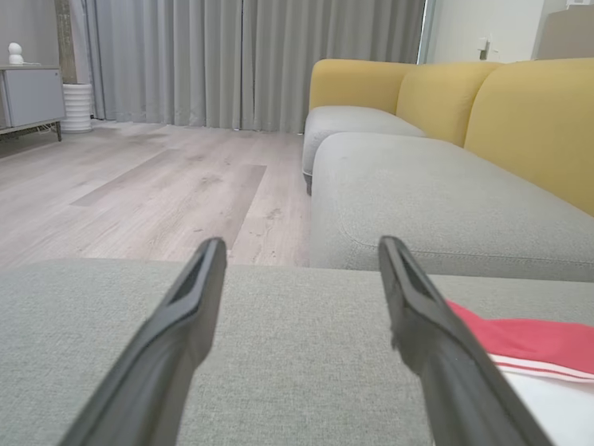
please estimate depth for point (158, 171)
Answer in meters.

Looks like 2.129m.

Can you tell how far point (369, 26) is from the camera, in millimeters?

Somewhere near 3336mm.

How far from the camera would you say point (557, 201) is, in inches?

About 32.3in from the camera.

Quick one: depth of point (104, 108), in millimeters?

Roughly 3596mm.

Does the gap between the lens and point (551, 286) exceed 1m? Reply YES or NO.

NO

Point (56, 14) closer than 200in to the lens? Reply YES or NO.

YES

